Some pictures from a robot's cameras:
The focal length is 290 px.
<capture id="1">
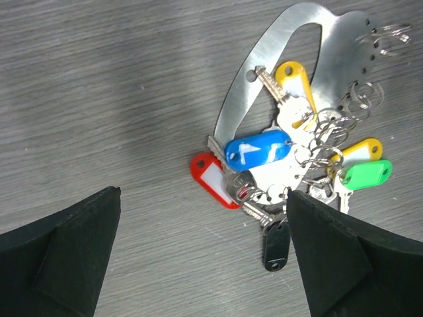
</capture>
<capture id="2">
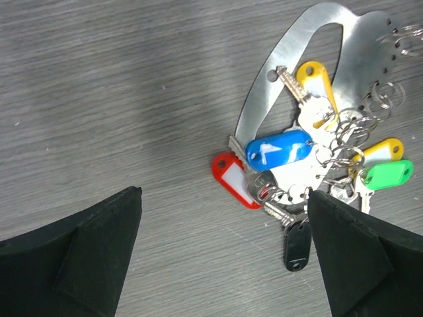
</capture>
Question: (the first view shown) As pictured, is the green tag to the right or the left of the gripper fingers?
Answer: Right

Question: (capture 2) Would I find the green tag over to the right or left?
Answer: Right

